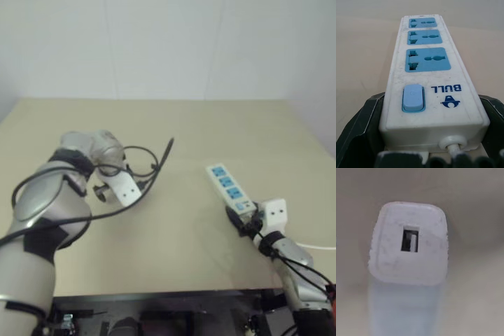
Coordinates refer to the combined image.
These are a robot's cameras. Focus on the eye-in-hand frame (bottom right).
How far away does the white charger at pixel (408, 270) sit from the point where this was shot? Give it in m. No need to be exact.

0.09 m

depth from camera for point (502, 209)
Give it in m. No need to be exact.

0.11 m

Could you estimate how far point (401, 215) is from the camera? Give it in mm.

99 mm

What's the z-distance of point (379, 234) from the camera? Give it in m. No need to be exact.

0.10 m

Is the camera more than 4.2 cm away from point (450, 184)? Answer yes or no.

yes

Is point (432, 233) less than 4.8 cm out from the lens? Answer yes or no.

no

